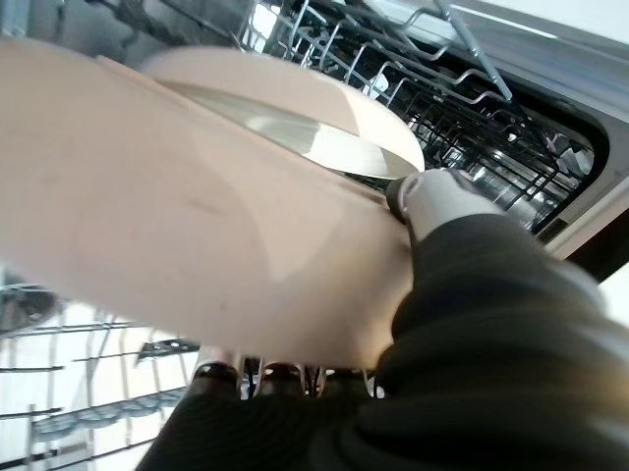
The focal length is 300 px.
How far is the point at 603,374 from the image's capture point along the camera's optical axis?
1.54 inches

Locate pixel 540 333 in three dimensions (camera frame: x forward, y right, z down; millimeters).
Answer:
(43, 32, 13)

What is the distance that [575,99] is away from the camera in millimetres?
230

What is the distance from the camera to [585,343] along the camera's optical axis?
1.61 inches

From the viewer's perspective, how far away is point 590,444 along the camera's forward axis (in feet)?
0.12

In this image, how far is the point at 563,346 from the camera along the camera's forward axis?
0.136 feet

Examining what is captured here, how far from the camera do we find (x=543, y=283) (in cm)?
4.7

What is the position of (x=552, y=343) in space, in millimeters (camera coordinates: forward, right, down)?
(42, 33, 14)

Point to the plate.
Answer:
(197, 207)

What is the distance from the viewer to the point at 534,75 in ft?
0.82

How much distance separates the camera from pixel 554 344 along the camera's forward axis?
42 millimetres
